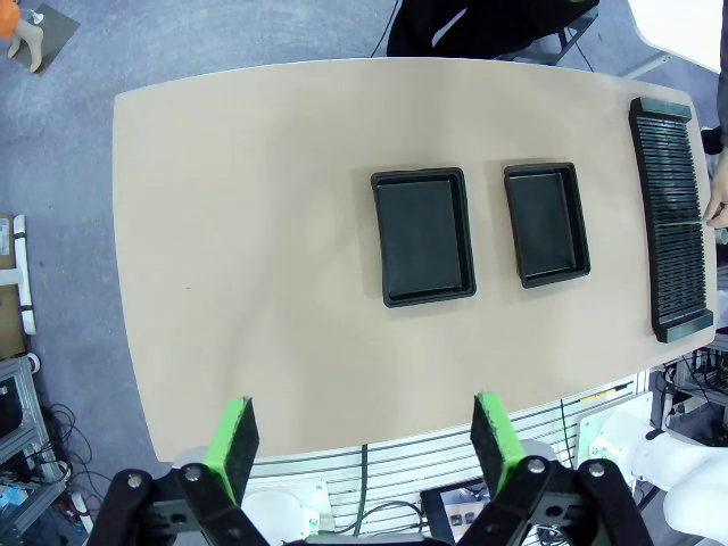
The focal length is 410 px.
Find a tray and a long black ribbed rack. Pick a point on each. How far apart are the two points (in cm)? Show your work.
Tray: pixel (421, 204), depth ≈ 60.0 cm
Long black ribbed rack: pixel (658, 122), depth ≈ 63.6 cm
Offset across the image ≈ 55.0 cm
Depth offset = 63.6 − 60.0 = 3.6 cm
Total distance = √(offset across the image² + depth offset²) = √(55.0² + 3.6²) = 55.1 cm
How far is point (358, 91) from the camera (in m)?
0.579
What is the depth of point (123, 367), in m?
1.392
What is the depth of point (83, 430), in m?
1.376
